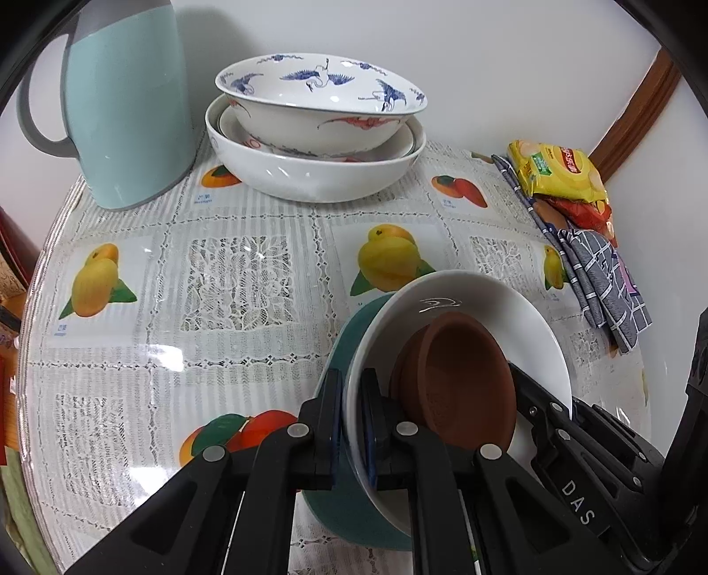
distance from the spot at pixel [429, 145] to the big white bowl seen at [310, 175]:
10.4 inches
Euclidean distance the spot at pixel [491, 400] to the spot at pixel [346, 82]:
12.6 inches
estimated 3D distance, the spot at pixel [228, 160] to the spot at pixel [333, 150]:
3.0 inches
